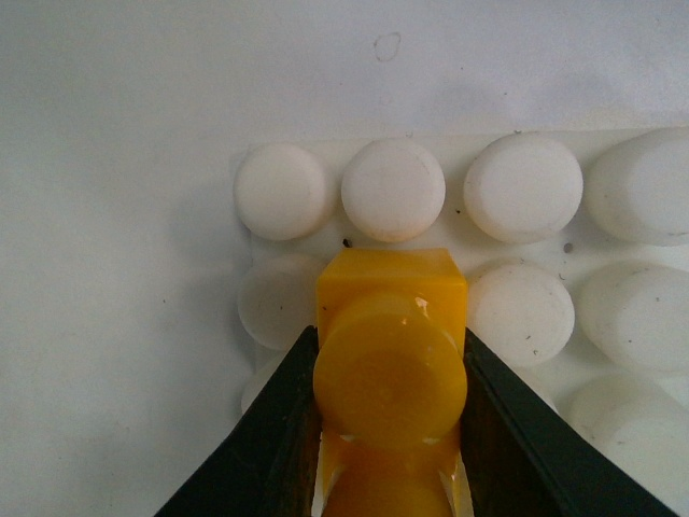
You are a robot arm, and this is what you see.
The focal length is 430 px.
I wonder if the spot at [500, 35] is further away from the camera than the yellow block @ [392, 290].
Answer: Yes
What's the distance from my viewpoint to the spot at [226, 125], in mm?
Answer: Roughly 130 mm.
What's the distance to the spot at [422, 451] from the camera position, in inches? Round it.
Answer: Estimated at 3 in.
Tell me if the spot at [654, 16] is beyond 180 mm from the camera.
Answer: No
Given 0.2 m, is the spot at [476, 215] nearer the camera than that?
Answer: Yes
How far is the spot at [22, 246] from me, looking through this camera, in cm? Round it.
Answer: I'd estimate 15 cm.
